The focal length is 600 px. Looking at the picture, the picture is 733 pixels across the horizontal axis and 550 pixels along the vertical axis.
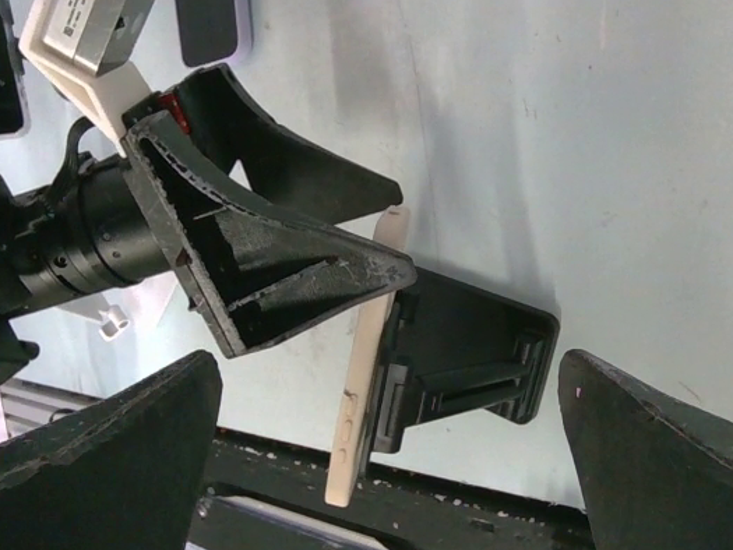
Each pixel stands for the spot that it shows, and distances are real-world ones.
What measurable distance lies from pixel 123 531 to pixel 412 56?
32.9cm

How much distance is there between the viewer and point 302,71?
1.386ft

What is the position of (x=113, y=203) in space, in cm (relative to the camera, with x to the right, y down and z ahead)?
(-11.0, -3.1, 26.6)

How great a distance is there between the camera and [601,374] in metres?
0.117

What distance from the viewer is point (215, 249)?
240 mm

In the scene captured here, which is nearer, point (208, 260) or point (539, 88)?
point (208, 260)

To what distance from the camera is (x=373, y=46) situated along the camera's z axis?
0.384 metres

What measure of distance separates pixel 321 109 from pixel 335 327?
0.505 ft

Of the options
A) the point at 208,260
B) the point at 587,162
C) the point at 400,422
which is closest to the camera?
the point at 208,260

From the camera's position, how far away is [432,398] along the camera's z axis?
0.288 meters

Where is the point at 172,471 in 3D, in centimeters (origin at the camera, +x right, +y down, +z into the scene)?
(-3.8, 3.8, 11.7)

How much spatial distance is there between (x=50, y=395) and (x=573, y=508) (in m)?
0.654

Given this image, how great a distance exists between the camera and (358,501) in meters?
0.452

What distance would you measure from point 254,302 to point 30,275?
0.109 m

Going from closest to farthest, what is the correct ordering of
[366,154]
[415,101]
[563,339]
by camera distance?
[563,339]
[415,101]
[366,154]

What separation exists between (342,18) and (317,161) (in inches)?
4.90

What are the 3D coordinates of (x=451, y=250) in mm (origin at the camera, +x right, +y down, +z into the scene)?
(53, -15, 372)

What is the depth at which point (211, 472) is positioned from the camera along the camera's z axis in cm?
56.2

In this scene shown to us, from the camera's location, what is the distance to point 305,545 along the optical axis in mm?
494

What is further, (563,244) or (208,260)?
(563,244)

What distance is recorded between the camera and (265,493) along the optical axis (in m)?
0.521

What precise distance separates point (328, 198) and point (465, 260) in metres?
0.092

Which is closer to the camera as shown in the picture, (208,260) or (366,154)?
(208,260)
